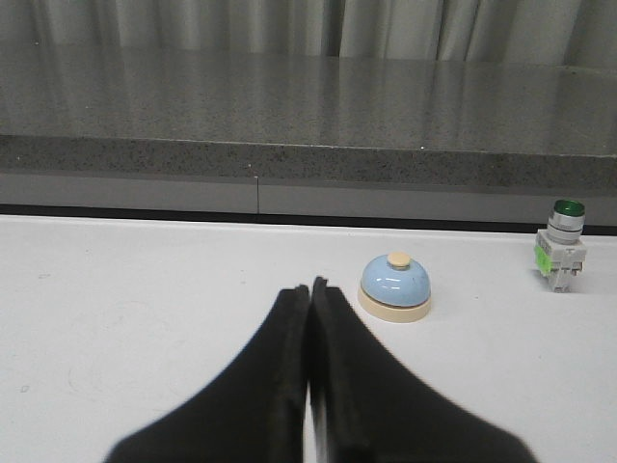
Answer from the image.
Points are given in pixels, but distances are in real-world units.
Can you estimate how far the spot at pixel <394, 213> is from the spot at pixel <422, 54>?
Roughly 62cm in a straight line.
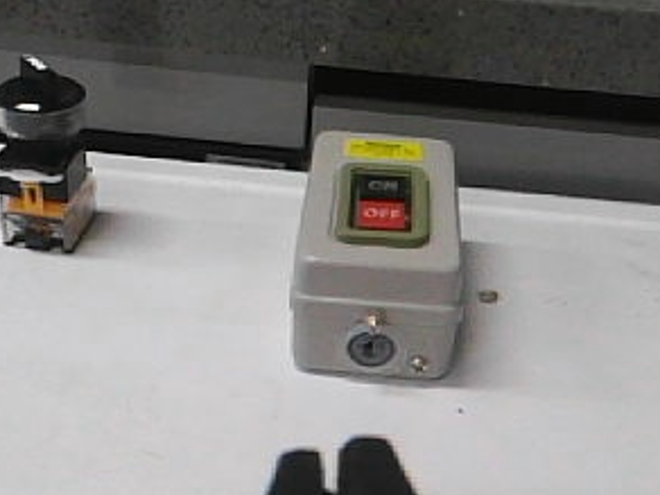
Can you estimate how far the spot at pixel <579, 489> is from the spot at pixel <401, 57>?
Roughly 21cm in a straight line.
